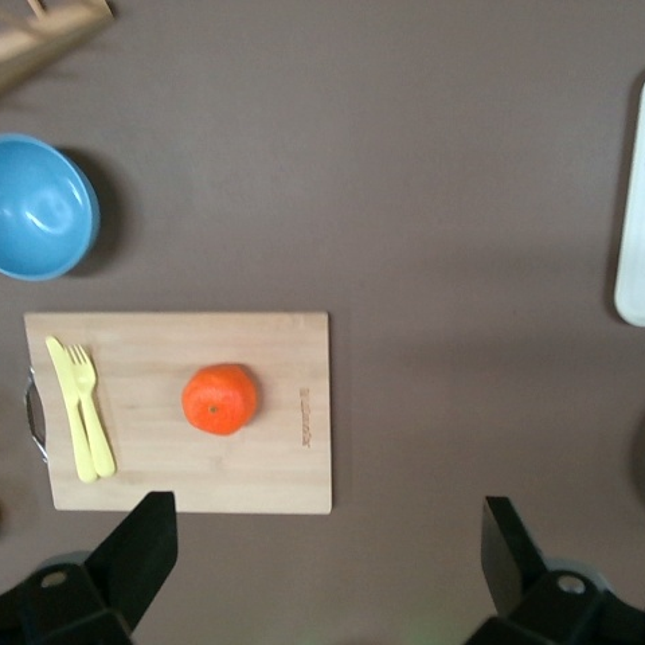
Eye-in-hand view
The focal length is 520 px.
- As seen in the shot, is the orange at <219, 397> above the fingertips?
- Yes
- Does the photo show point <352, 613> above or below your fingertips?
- Below
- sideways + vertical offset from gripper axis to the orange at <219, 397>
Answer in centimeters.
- Left: 13.3 centimeters / down: 3.7 centimeters
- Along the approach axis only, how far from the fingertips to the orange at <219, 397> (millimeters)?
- 352 millimeters
